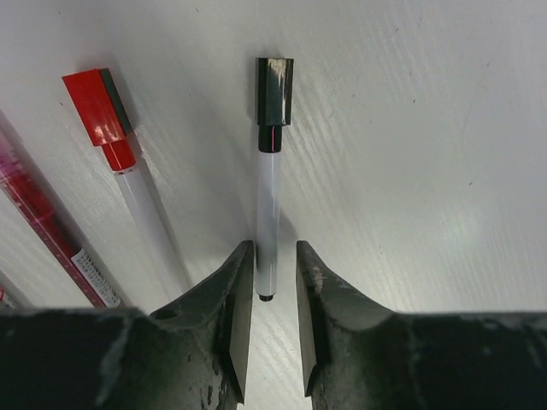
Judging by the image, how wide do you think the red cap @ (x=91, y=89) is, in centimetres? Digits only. 1.4
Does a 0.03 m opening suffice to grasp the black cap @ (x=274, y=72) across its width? yep
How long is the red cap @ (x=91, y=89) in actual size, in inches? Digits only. 1.3
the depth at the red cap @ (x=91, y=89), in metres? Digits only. 0.103
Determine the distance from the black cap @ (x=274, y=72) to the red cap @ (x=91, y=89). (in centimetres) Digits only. 5.8
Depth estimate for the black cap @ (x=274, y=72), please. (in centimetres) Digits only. 11.2
